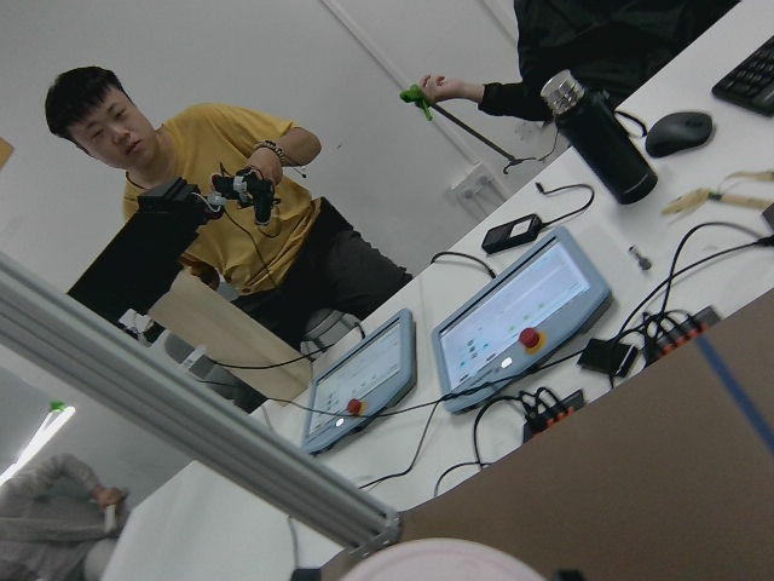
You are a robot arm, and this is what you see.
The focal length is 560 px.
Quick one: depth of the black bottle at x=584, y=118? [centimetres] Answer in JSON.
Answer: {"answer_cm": 80.1}
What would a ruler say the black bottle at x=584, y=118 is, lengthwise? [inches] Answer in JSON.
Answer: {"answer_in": 9.1}
